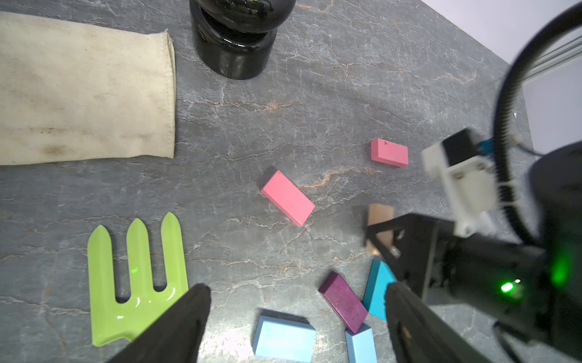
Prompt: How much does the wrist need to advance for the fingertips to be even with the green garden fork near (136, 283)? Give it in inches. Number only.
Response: 2.2

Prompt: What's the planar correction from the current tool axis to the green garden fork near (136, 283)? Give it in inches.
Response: 5.3 to the left, 2.7 down

